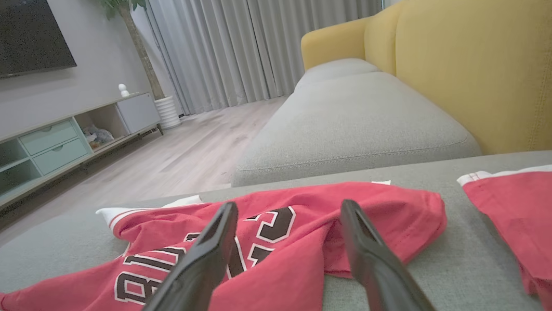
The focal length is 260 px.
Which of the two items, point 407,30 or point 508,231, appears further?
point 407,30

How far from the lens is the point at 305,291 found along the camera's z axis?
0.570 ft

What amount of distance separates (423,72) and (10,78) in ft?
9.11

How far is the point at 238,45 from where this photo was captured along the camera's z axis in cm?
360.0

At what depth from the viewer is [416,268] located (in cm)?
18.9

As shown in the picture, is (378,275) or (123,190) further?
(123,190)

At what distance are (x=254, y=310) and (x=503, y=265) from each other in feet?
0.62

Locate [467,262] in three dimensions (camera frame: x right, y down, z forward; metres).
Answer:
(0.150, 0.082, 0.183)

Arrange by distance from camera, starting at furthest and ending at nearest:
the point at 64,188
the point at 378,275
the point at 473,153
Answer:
the point at 64,188
the point at 473,153
the point at 378,275

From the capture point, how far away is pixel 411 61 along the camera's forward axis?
3.620 ft

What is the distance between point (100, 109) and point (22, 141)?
88.6 centimetres

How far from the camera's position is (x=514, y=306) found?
144 mm

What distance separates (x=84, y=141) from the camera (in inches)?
84.35

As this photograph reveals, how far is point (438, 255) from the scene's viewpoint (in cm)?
19.5

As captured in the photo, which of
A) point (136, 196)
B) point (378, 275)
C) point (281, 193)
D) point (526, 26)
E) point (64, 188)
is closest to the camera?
point (378, 275)

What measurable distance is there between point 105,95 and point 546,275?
3373 mm

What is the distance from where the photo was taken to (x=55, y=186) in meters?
2.14

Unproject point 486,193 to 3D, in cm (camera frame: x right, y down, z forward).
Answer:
(18.1, 3.2, 20.8)

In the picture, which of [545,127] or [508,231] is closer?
[508,231]

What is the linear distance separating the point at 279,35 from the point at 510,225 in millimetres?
3649

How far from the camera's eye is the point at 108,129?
2619mm

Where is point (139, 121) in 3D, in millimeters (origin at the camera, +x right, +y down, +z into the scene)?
(-1413, -346, 2751)

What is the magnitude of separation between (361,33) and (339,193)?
2.59 meters
